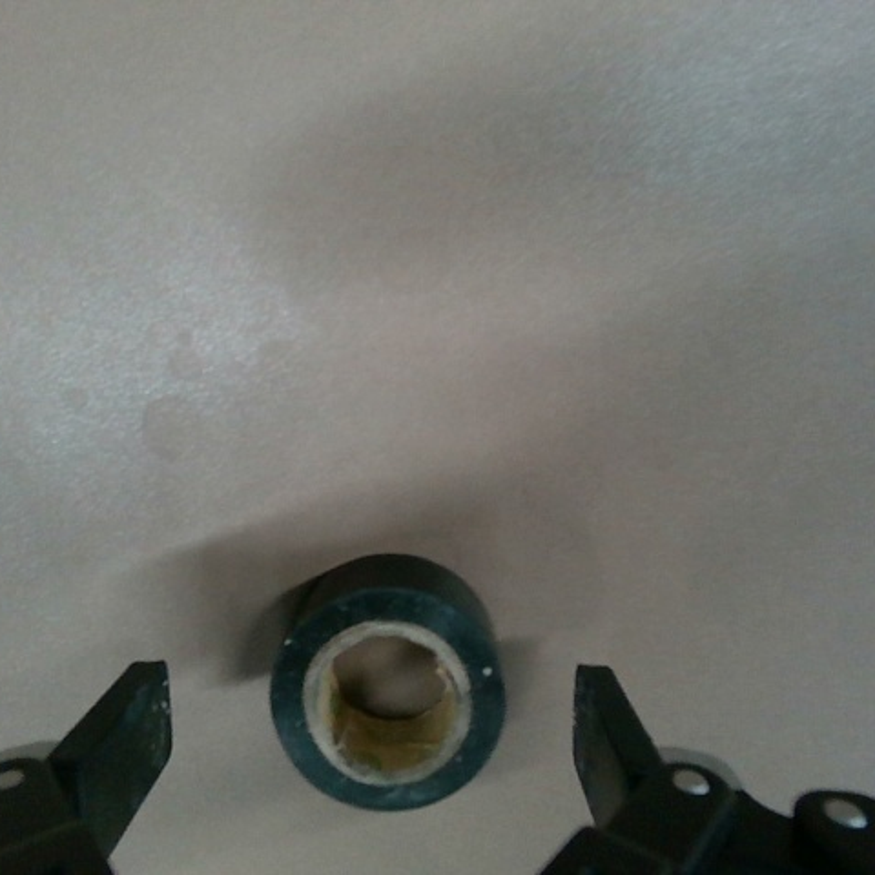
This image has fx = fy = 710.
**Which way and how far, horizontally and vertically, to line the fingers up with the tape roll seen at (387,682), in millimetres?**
4 millimetres right, 7 millimetres up

